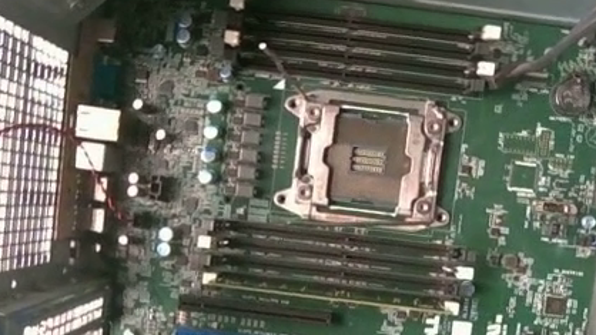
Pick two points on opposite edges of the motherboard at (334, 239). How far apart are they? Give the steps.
Physical size ≈ 27.6 cm
Edge pixels: (114, 239), (593, 239)
Size in pixels = 593 - 114 = 479 px
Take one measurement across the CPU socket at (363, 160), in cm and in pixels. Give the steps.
Physical size ≈ 8.5 cm
Edge pixels: (295, 153), (441, 168)
Size in pixels = √((441 - 295)² + (168 - 153)²) = 147 px
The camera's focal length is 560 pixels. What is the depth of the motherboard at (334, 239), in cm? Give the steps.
Depth = focal length · physical size / size in pixels = 560 · 27.6 / 479 = 32.3 cm
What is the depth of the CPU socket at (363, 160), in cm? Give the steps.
Depth = focal length · physical size / size in pixels = 560 · 8.5 / 147 = 32.4 cm
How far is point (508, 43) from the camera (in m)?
0.329
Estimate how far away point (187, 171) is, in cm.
33.4
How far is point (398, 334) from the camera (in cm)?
33.7
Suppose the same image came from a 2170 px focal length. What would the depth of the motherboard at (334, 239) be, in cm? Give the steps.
Depth = focal length · physical size / size in pixels = 2170 · 27.6 / 479 = 125.0 cm
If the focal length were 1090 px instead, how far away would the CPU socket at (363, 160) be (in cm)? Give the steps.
Depth = focal length · physical size / size in pixels = 1090 · 8.5 / 147 = 63.0 cm
